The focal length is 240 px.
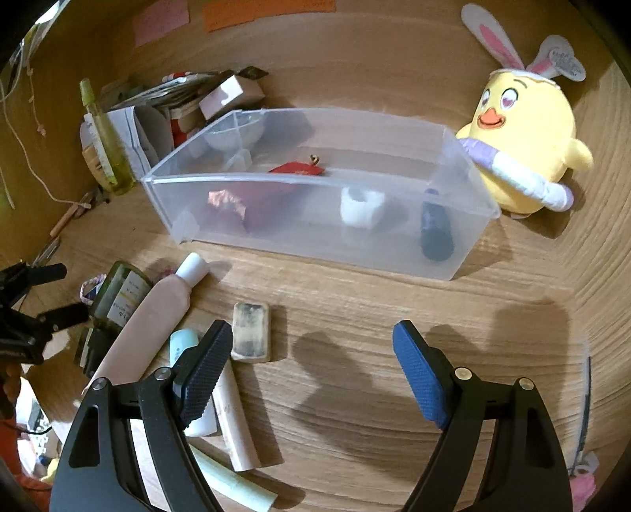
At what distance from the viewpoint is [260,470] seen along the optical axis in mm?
98

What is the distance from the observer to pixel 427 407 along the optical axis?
0.068m

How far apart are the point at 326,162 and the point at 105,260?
29.5 cm

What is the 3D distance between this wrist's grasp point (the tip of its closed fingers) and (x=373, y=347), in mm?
45

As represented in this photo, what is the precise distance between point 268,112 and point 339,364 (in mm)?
268

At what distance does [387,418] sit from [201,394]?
0.103 meters

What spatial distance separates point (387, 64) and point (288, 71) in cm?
14.3

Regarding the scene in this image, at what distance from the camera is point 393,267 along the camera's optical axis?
0.176 m

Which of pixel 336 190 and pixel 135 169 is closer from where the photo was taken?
pixel 336 190

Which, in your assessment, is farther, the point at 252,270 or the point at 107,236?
the point at 107,236

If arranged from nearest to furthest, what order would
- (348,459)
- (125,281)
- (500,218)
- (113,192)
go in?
1. (348,459)
2. (125,281)
3. (500,218)
4. (113,192)

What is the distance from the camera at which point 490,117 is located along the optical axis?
0.551 feet

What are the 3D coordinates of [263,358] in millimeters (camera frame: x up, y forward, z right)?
(-58, 137, -29)

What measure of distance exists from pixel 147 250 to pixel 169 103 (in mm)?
207

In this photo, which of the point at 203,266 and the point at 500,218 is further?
the point at 500,218

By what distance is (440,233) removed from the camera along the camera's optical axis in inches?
5.37

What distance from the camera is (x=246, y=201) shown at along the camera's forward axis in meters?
0.157

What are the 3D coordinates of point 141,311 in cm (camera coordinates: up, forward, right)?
(-3.5, 14.3, -12.1)

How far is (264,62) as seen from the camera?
0.272 metres

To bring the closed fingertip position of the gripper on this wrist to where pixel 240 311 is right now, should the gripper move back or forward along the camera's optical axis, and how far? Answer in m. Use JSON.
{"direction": "forward", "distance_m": 0.025}

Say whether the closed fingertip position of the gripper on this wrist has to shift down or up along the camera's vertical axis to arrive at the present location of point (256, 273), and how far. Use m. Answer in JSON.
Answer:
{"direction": "up", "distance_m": 0.028}

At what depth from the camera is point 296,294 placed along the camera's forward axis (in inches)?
6.85

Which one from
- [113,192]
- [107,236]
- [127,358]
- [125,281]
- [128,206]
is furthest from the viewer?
[113,192]

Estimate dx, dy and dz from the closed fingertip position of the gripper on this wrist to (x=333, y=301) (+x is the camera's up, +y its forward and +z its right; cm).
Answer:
(1.0, 3.9, 1.5)

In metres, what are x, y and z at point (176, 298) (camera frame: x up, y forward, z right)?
(-0.026, 0.159, -0.098)

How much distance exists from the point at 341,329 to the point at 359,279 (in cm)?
4.2

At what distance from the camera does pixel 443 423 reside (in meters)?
0.055
